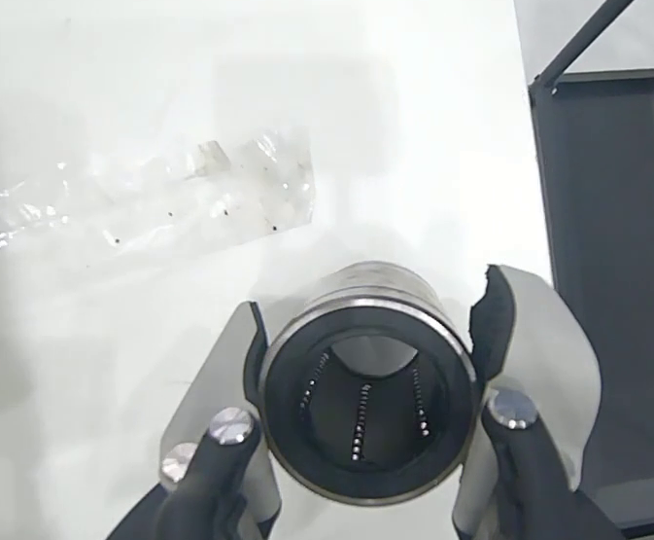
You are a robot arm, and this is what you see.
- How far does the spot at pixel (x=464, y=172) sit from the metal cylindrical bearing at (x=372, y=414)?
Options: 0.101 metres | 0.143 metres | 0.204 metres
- 0.101 metres
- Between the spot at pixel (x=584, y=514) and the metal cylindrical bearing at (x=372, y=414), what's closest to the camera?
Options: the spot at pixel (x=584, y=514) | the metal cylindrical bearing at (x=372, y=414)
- the spot at pixel (x=584, y=514)
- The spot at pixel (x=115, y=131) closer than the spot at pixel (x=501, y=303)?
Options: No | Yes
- No
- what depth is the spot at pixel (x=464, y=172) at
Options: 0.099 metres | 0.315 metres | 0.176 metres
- 0.176 metres
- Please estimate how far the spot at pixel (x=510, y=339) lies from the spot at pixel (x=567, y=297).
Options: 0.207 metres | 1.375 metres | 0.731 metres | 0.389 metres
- 0.731 metres
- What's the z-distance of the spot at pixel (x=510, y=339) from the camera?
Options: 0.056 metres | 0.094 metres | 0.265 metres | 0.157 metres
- 0.094 metres
